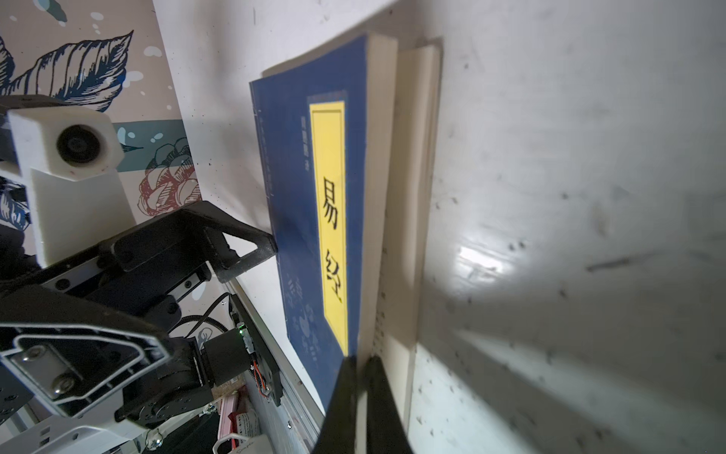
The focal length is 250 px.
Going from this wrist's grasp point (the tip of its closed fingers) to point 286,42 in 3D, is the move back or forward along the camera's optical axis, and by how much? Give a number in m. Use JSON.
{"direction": "forward", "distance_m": 0.024}

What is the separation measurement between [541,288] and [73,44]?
69.9cm

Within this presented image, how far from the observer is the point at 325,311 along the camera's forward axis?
12.5cm

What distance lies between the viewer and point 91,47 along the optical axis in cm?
43.6

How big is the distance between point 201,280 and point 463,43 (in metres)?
0.251

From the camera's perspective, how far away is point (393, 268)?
0.098 m

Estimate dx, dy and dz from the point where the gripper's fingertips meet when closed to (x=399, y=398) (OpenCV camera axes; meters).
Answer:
(0.018, 0.024, 0.022)

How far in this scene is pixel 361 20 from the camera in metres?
0.083

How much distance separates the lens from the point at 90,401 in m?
0.127

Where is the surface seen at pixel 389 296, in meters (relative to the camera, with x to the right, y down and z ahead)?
(0.011, 0.028, 0.105)

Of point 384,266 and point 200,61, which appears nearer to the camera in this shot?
point 384,266

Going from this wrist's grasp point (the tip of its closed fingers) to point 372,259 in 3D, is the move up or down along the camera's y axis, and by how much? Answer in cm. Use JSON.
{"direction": "up", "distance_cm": 3.9}

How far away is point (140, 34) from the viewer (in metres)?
0.467

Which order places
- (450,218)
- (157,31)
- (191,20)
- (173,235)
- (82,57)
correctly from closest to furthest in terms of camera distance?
(450,218) < (173,235) < (191,20) < (82,57) < (157,31)

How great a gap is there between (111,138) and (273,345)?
0.257 m

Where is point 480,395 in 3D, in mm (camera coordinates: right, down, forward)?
(39, 54, 85)

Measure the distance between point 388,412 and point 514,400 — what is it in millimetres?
39

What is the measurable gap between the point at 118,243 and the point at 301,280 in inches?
4.68

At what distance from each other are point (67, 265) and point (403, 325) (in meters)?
0.201

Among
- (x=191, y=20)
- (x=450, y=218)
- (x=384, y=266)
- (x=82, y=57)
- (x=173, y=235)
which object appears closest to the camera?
(x=450, y=218)

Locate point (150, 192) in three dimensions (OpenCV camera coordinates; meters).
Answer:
(-0.441, -0.060, 0.532)

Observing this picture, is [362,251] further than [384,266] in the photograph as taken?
No

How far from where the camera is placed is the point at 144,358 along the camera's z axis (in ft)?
0.388

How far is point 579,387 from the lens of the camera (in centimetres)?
6.1

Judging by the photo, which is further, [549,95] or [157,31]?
[157,31]

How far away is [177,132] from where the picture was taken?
533mm

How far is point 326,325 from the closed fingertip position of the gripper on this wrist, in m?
0.037
